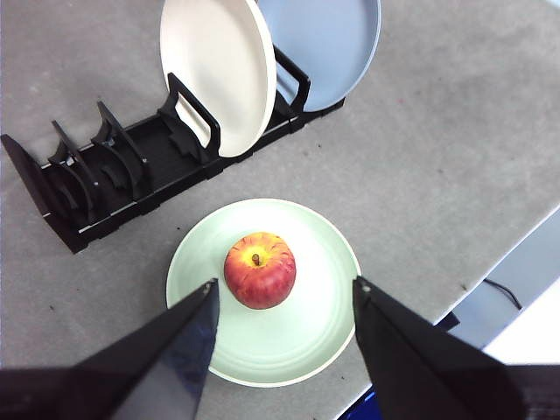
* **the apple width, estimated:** 68 mm
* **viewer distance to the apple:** 364 mm
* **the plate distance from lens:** 407 mm
